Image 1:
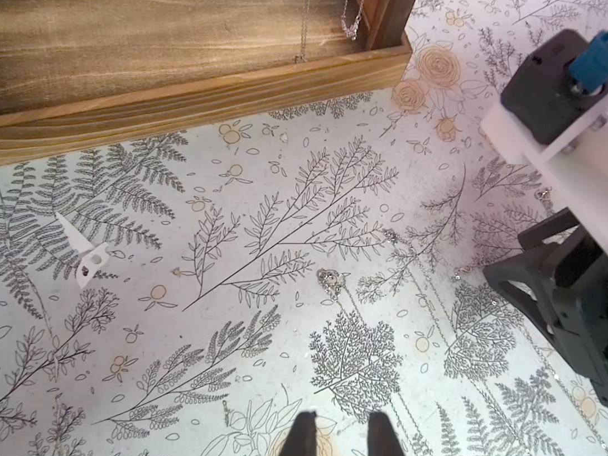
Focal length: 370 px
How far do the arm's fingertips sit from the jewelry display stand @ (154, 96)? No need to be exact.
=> roughly 21 centimetres
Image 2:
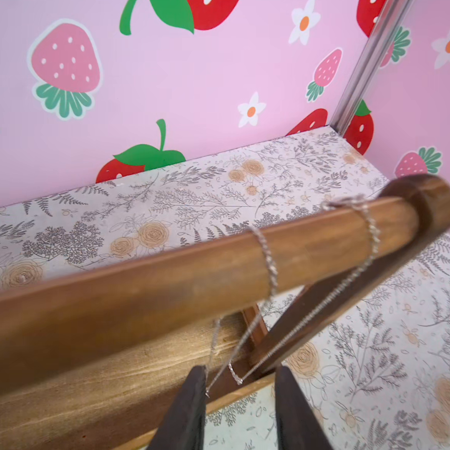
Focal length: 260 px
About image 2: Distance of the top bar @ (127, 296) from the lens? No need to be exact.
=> roughly 5 centimetres
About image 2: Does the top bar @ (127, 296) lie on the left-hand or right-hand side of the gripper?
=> left
